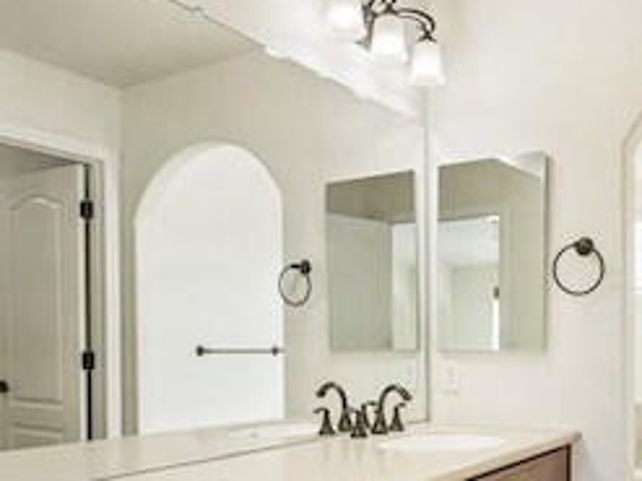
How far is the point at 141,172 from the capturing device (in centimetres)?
180

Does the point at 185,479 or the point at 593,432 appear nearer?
the point at 185,479

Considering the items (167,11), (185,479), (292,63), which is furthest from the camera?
(292,63)

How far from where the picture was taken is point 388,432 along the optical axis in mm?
2391

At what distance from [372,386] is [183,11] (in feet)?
4.19

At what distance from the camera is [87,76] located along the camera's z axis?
172 cm

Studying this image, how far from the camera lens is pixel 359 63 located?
2.53 m

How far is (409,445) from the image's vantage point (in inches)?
85.6

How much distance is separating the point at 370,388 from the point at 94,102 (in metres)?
1.27

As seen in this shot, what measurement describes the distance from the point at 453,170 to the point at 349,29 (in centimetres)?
67

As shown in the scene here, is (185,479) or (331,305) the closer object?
(185,479)

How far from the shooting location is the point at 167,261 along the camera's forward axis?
186 cm

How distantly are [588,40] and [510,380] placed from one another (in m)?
1.14

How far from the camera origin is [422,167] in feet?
9.10

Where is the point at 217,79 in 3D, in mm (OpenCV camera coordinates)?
(-253, -396, 2018)

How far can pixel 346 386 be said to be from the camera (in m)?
2.40

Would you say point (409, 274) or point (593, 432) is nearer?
point (593, 432)

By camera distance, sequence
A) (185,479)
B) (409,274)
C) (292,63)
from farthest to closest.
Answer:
(409,274)
(292,63)
(185,479)

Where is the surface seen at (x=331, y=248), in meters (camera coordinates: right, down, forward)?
(0.04, 0.03, 2.43)

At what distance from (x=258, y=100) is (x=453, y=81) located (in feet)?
2.91

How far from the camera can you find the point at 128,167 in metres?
1.77

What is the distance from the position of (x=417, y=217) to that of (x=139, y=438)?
4.54 ft

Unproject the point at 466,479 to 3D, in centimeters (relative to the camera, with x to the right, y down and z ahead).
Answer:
(35, 58, 171)
